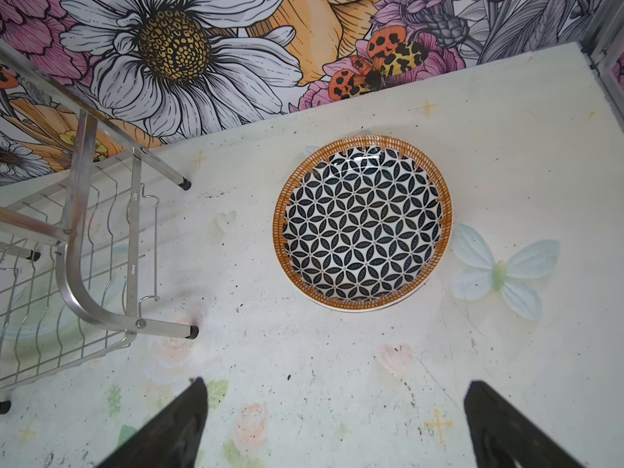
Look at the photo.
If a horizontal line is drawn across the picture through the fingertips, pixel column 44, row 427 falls below it.
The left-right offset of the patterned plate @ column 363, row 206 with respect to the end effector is 3.8 centimetres to the right.
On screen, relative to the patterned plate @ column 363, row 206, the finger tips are lower.
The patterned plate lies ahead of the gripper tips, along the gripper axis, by 25.6 centimetres.
